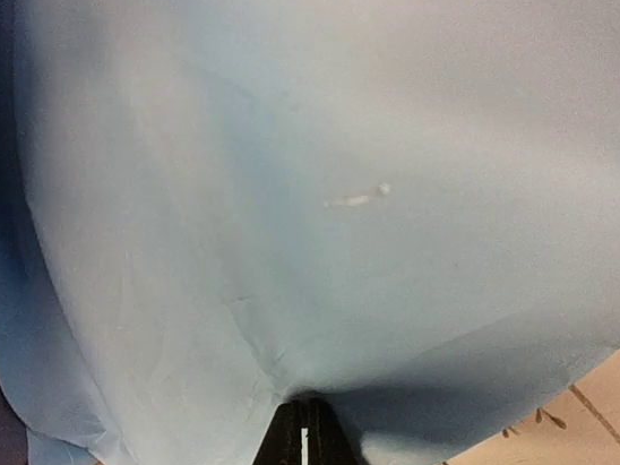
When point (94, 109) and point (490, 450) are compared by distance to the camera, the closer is point (490, 450).
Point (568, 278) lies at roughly 5.0 cm from the camera.
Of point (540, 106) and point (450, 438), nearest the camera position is point (540, 106).
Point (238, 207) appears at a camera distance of 7.7 cm.
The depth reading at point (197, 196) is 8.1 cm.
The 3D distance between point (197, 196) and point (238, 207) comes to 1.1 cm.
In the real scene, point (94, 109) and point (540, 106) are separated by 10.3 cm, point to point.
